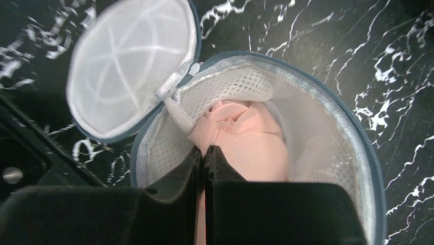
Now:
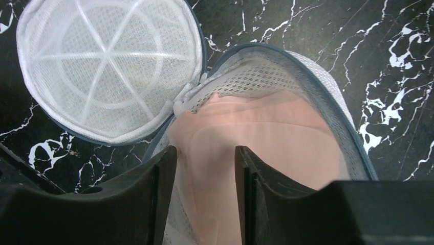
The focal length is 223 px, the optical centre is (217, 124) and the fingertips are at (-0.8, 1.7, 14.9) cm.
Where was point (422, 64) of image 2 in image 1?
[405, 78]
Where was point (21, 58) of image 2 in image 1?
[70, 70]
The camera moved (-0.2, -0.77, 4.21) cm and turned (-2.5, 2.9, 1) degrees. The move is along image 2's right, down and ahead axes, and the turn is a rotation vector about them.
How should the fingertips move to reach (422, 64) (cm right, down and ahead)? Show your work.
Same point in image 1: (405, 78)
Lens distortion: small
Without the rotation = (405, 78) rotated by (2.5, -2.9, -1) degrees = (387, 67)
Parallax in x = 387 - 422 = -35 px
Pixels from centre = 387 - 217 = 170 px
Depth = (focal length × move right - pixels from centre × move ahead) / parallax = (223 × (-0.2) - 170 × 4.21) / (-35) = (-44.6 - 715.7) / (-35) = -760.3 / (-35) = 21.7 cm
Right of the camera ≈ 20.3 cm
Down from the camera ≈ -6.0 cm
From the fingertips = (right, down, depth) - fingertips = (20.3, -6.0, 21.7) - (-0.8, 1.7, 14.9) = (21.1, -7.7, 6.8) cm
Between the fingers? no
